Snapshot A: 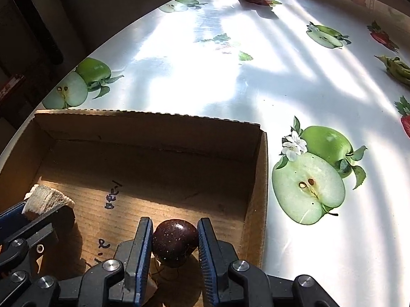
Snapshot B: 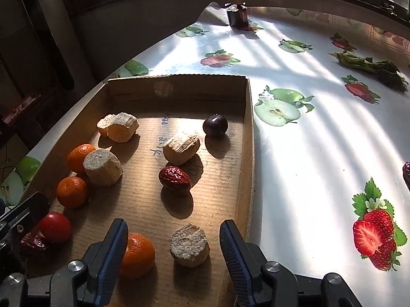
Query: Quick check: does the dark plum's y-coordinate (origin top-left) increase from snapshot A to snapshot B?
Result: no
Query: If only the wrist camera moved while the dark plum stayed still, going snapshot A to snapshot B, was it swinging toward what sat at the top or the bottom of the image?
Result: the bottom
